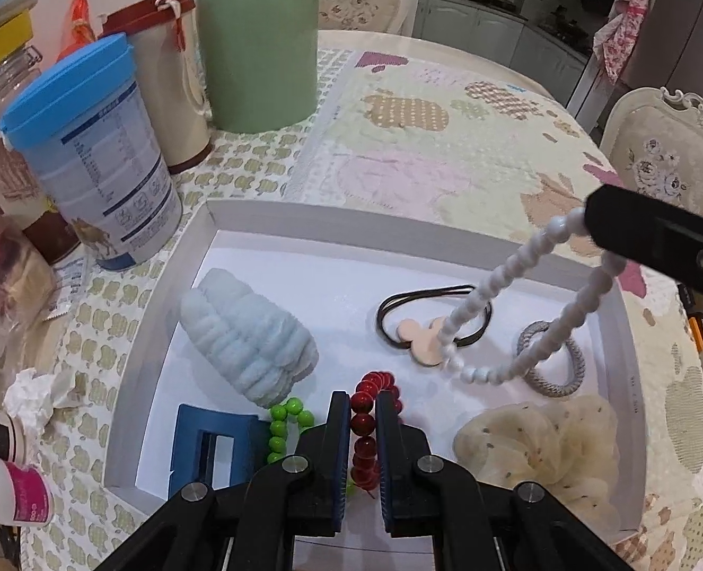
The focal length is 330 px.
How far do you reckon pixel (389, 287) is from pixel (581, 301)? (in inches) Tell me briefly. In the real scene, pixel (389, 287) and pixel (581, 301) are separated by 5.7 in, point to point.
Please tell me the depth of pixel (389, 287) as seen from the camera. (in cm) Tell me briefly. Measured from the camera, pixel (389, 287) is 22.5 cm away.
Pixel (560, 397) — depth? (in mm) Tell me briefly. The camera is separated from pixel (560, 397) by 185 mm.
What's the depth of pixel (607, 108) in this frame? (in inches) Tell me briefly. Pixel (607, 108) sits 47.6 in from the camera.
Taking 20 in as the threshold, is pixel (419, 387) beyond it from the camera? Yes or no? No.
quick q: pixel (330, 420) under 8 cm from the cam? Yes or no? No.
